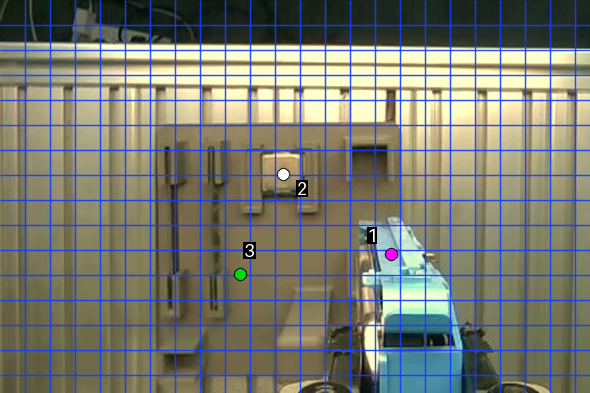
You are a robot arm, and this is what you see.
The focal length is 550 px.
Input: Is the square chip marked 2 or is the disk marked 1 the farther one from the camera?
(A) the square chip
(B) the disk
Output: (A)
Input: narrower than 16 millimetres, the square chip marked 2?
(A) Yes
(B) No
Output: (B)
